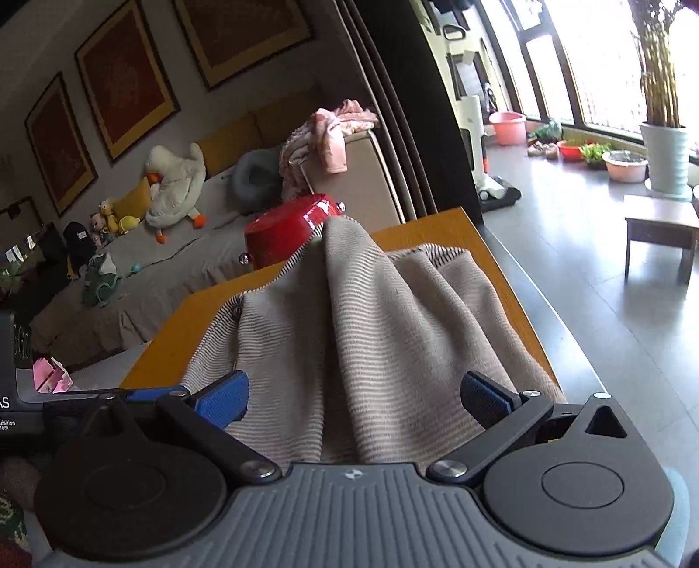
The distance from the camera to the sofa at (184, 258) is 52.3 inches.
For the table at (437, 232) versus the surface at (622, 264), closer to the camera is the table at (437, 232).
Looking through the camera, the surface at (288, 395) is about 9.2 inches away.
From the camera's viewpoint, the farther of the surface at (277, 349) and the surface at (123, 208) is the surface at (123, 208).
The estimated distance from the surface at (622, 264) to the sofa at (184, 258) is 72.3 inches.
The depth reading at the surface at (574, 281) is 38.5 inches.
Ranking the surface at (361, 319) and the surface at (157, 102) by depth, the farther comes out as the surface at (157, 102).
